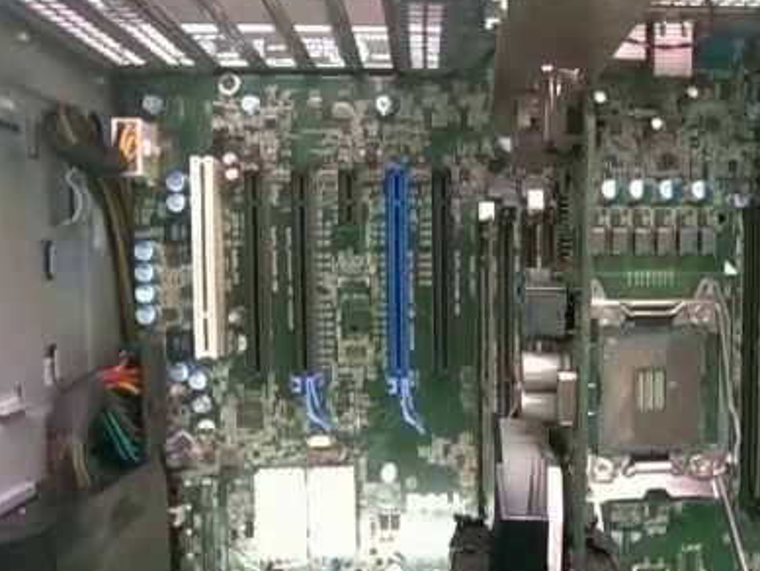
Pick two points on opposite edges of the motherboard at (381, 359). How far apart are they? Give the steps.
Physical size ≈ 26.0 cm
Edges: (168, 367), (742, 348)
Size in the image = √((742 − 168)² + (367 − 348)²) = 574 px
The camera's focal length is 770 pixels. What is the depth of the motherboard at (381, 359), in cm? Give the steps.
Distance from the camera = focal length × physical size ÷ size in the image = 770 × 26.0 ÷ 574 = 34.9 cm
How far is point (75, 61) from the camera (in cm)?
29.8
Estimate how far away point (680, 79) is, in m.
0.350
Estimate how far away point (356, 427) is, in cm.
34.7
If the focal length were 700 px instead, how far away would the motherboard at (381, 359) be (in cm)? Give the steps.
Distance from the camera = focal length × physical size ÷ size in the image = 700 × 26.0 ÷ 574 = 31.7 cm
